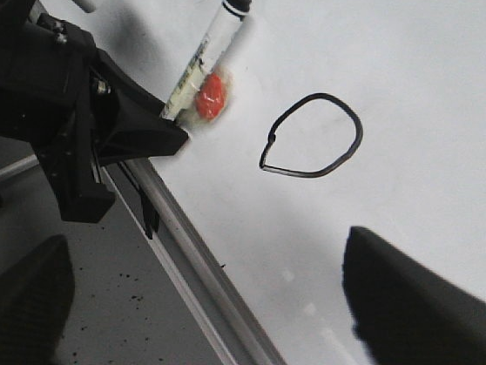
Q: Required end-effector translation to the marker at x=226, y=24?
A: Right 0.4 inches / up 2.0 inches / forward 5.8 inches.
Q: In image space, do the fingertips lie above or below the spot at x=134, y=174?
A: Below.
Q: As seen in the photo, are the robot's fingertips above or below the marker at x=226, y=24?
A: Below.
